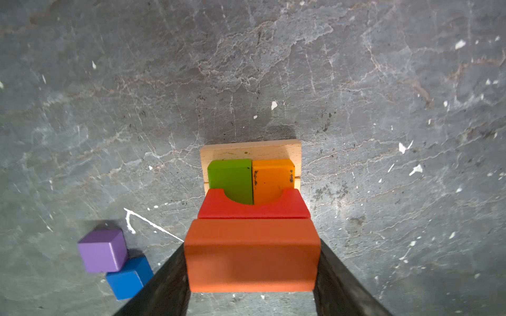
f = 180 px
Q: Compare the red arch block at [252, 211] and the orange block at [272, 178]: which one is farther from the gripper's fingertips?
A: The orange block
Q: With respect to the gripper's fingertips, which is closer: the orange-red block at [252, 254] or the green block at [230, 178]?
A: The orange-red block
